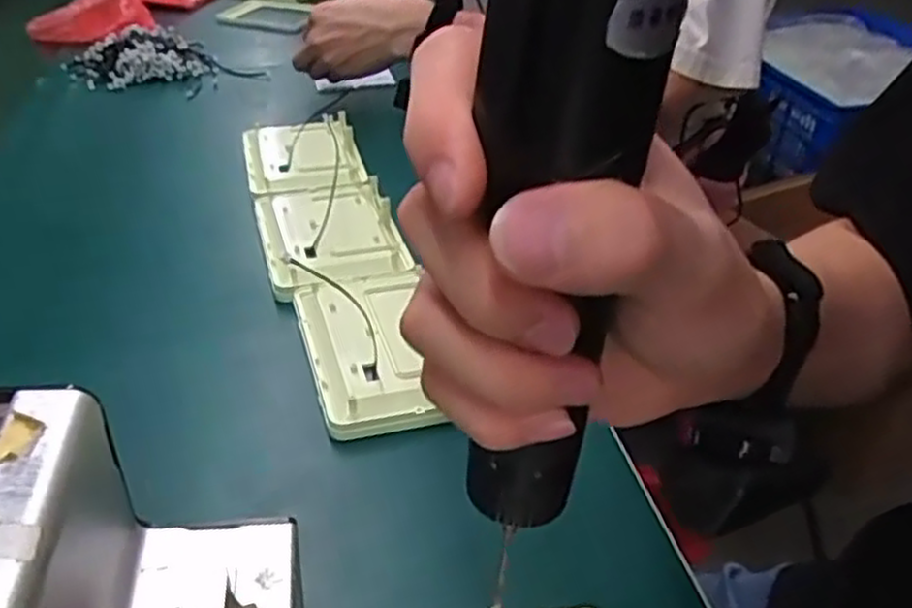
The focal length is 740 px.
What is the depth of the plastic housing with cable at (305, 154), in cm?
66.1
